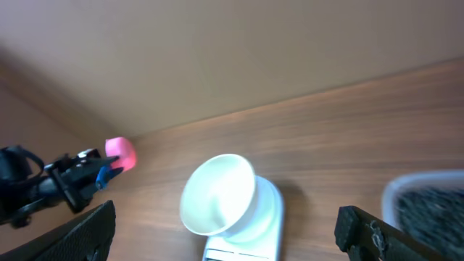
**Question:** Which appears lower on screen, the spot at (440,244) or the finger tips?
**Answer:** the spot at (440,244)

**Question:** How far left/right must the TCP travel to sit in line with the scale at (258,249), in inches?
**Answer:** 2.0 to the right

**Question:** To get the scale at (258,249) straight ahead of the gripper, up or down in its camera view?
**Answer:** down

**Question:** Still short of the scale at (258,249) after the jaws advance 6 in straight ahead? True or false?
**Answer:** true

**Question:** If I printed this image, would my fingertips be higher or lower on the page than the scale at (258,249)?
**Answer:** higher

